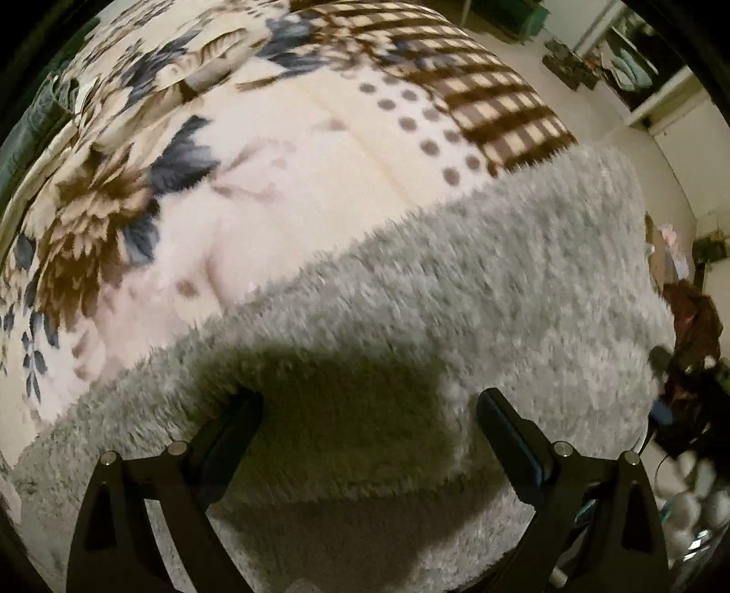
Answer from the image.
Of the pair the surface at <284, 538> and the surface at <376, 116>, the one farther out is the surface at <376, 116>.
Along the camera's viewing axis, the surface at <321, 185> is 123 mm out.
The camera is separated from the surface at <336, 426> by 116 mm.
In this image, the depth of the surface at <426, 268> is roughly 125 mm.
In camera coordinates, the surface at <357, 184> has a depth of 126 mm.
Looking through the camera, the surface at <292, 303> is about 117 mm away.
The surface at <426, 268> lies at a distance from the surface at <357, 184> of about 52 mm.
